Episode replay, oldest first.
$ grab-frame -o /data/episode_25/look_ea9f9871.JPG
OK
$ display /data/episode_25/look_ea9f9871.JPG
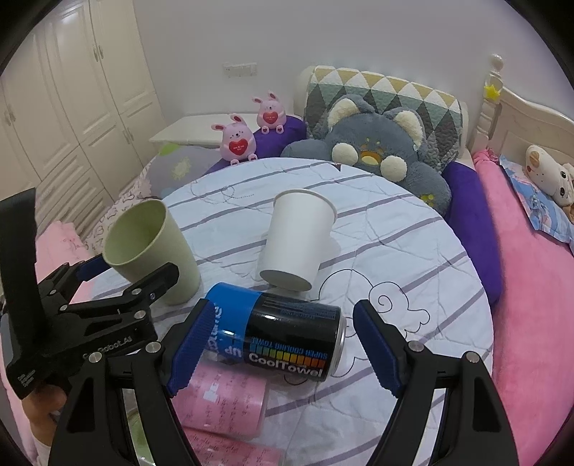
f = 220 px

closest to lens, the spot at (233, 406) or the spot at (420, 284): the spot at (233, 406)
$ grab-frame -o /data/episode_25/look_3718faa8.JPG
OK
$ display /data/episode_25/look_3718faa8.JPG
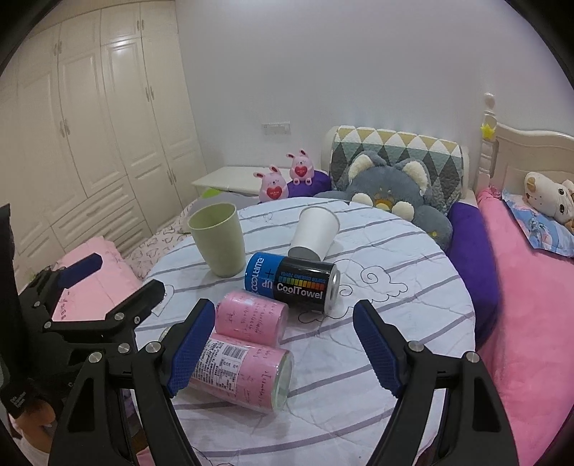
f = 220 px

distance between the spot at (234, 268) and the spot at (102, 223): 169.0 cm
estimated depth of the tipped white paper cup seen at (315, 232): 32.5 cm
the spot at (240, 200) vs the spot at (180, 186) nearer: the spot at (240, 200)
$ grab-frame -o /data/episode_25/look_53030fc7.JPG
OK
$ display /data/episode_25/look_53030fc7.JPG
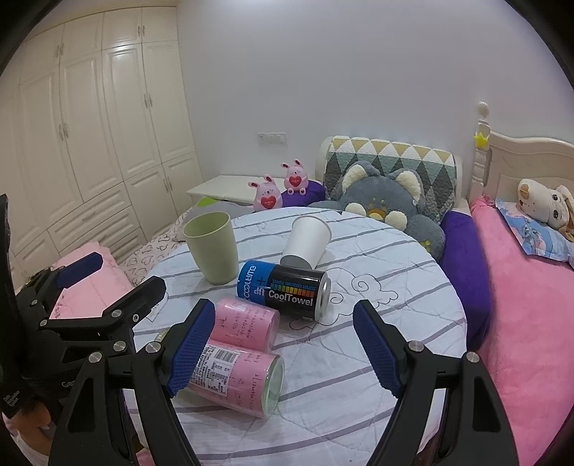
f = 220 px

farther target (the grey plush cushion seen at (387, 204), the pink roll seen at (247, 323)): the grey plush cushion
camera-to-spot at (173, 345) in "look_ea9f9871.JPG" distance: 7.2 cm
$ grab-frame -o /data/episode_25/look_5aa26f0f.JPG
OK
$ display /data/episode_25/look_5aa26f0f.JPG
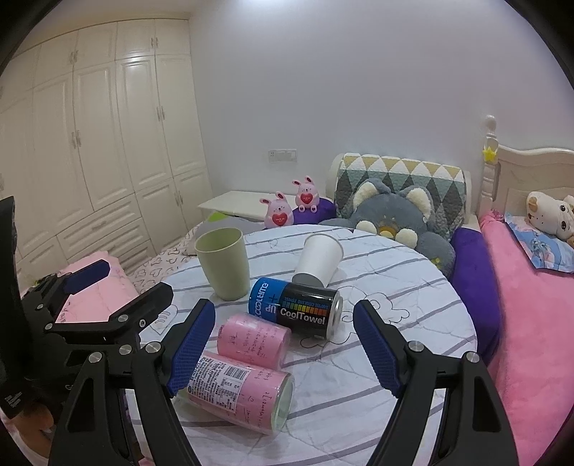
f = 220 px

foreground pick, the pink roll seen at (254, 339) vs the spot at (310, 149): the pink roll seen at (254, 339)
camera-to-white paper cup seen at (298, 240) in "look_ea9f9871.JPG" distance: 20.1 cm
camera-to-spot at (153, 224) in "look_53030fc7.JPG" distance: 176.4 cm
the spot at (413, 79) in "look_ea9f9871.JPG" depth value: 62.4 cm
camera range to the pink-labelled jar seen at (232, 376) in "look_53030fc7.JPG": 16.0 cm
